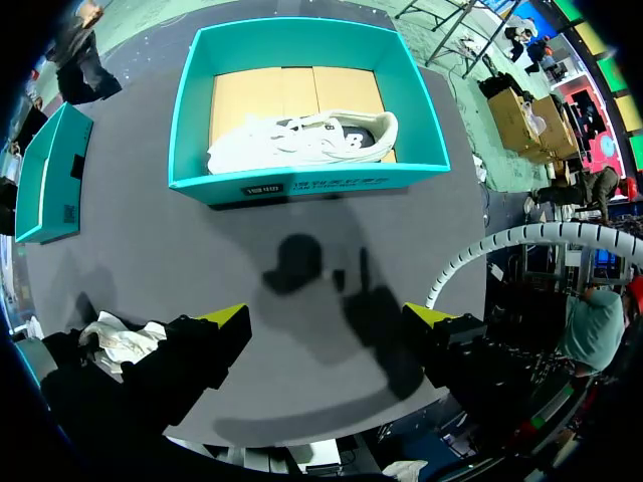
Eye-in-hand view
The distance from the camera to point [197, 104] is 24.5 centimetres.
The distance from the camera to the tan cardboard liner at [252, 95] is 33.2 centimetres.
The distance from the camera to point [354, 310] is 37.1 centimetres.
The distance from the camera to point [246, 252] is 33.6 centimetres.
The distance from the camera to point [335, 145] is 26.6 centimetres.
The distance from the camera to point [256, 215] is 34.1 centimetres.
